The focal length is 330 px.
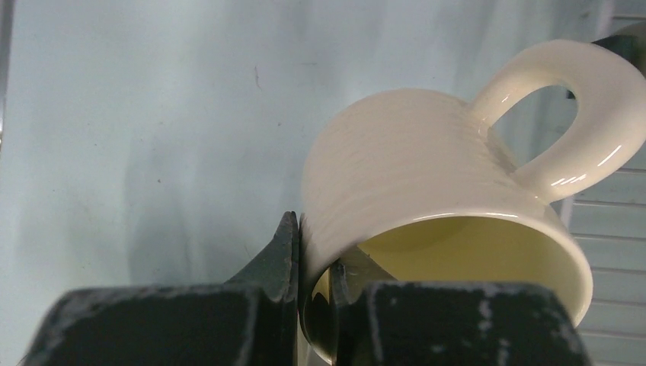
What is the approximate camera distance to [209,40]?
259 millimetres

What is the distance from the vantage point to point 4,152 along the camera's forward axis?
0.937ft

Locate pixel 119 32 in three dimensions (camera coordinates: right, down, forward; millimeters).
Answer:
(-166, -123, 262)

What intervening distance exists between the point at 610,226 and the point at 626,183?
0.04 m

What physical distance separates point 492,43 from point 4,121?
1.344ft

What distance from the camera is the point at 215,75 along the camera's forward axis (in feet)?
0.86

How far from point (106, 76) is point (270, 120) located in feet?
0.47

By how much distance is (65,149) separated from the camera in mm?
281

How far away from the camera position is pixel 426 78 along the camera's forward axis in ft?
0.83

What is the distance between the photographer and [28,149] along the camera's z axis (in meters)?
0.28

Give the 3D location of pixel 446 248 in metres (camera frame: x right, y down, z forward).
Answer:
(0.058, 0.030, 0.156)

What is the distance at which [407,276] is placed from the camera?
15.3cm

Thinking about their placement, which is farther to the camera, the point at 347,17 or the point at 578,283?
the point at 347,17

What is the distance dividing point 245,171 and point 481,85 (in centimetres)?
20.0

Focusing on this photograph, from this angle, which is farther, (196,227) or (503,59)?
(196,227)

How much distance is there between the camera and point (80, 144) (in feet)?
0.92

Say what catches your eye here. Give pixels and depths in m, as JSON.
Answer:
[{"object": "cream mug", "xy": [426, 168], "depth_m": 0.093}]
